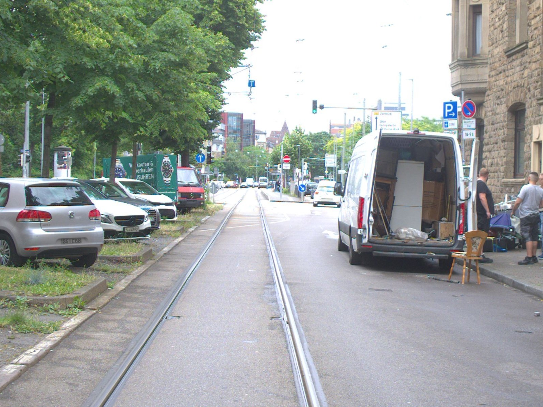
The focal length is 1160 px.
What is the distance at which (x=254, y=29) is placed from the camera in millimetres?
48079

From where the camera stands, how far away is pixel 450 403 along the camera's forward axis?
8.34 meters

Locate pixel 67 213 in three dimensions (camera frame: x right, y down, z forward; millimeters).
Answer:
(-3173, 158, 18107)

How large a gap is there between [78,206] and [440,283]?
5.93m

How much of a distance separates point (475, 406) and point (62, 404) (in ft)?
9.62

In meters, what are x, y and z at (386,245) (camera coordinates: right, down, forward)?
(2.05, 0.74, 20.79)

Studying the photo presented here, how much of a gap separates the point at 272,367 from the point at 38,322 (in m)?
2.78

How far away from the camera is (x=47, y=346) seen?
10.2m

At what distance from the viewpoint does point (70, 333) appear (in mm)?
11238

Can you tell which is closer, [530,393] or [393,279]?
[530,393]

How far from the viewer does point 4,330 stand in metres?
11.1

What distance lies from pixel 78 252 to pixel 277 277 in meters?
3.22

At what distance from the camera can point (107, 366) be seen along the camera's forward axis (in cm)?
971

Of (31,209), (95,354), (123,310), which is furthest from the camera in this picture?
(31,209)

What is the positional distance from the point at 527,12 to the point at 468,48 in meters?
4.63

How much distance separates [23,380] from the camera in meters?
8.62

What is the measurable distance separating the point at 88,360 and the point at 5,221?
884 cm

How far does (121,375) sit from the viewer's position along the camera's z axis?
9.26m

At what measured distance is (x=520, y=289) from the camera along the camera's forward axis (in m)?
19.0

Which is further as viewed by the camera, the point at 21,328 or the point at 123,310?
the point at 123,310

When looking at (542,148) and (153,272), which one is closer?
(153,272)

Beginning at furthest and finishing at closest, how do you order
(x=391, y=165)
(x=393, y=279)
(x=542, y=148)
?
(x=542, y=148)
(x=391, y=165)
(x=393, y=279)

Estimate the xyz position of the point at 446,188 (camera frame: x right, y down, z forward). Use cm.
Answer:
(338, -28, 2251)
